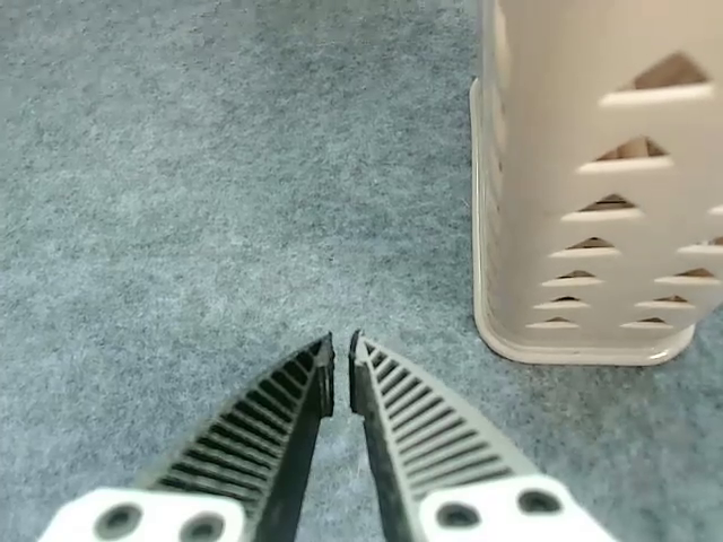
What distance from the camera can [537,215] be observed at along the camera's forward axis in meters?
0.102

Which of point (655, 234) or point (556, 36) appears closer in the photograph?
point (556, 36)

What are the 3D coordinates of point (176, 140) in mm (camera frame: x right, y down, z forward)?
(-93, -66, 257)

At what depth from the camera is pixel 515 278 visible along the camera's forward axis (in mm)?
129

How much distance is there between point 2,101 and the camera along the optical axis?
302 mm

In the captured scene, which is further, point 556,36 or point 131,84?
point 131,84

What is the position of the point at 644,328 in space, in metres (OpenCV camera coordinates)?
(0.081, 0.016, 0.146)

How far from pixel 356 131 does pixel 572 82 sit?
0.566ft

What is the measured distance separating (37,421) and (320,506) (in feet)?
0.394

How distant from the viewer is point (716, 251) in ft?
0.350

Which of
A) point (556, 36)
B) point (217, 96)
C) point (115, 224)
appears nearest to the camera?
point (556, 36)

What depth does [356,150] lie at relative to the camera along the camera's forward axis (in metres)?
0.231

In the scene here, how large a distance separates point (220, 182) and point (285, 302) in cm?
7.4

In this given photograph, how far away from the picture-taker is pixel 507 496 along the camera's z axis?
0.076 metres

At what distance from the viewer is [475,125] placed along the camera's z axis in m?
0.222

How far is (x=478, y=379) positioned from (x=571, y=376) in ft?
0.098

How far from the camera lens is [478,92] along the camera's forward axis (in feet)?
0.754

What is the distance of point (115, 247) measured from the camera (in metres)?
0.232

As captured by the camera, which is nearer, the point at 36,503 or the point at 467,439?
the point at 467,439

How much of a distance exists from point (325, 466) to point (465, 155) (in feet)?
0.450

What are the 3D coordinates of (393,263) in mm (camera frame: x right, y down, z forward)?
(13, -4, 201)

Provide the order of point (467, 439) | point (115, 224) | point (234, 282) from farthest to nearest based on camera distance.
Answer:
1. point (115, 224)
2. point (234, 282)
3. point (467, 439)

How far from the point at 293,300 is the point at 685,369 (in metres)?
0.138
